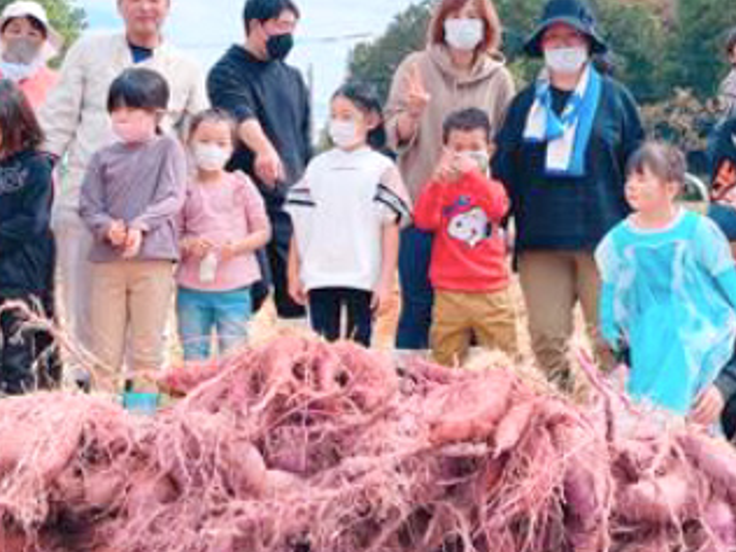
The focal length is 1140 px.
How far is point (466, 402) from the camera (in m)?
2.412
